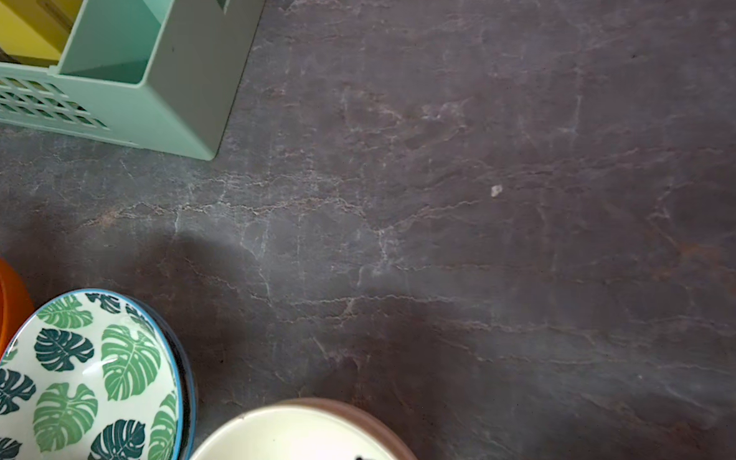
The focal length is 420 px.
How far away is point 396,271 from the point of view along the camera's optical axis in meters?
0.261

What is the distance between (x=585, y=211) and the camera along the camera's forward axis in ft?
0.857

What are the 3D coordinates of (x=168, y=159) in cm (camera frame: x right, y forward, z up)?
(-15.2, 29.7, 5.0)

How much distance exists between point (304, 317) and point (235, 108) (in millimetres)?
154

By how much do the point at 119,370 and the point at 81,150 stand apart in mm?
181

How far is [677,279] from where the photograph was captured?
9.78 inches

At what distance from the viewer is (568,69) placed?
28.5cm

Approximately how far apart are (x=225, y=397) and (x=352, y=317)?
94mm

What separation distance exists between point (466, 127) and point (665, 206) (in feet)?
0.358

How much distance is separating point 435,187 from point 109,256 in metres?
0.235

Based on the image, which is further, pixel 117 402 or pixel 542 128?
pixel 542 128

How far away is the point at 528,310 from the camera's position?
249 mm

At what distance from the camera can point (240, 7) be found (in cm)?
28.8

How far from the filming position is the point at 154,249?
279 millimetres

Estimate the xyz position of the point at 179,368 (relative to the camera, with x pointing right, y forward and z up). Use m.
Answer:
(-0.093, 0.191, -0.064)

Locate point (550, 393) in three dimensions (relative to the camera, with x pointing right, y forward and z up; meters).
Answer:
(0.091, 0.238, -0.080)

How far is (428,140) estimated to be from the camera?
28.1 cm

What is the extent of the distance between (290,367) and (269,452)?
0.253ft

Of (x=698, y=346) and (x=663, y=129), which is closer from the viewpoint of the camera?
(x=698, y=346)

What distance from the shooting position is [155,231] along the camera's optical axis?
0.927 ft

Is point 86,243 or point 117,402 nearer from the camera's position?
point 117,402
